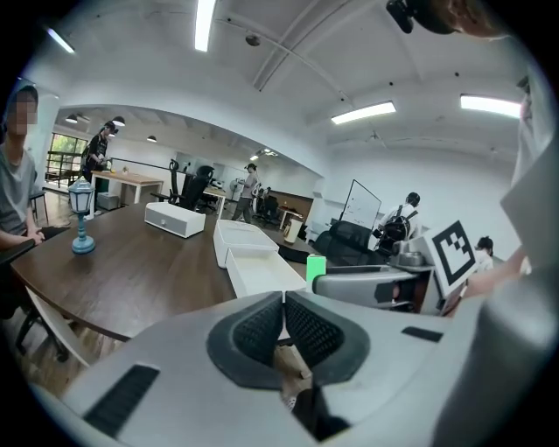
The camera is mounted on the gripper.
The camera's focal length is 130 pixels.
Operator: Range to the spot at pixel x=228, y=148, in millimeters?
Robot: 4149 millimeters
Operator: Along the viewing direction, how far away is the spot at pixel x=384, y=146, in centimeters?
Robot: 230.0 centimeters
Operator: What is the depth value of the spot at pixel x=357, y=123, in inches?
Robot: 90.7 inches
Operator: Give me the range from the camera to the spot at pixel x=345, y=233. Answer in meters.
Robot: 0.942 meters
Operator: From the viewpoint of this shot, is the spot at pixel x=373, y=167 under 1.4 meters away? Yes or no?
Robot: no
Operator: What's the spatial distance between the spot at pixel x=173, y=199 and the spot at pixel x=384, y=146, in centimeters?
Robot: 431.3 centimeters
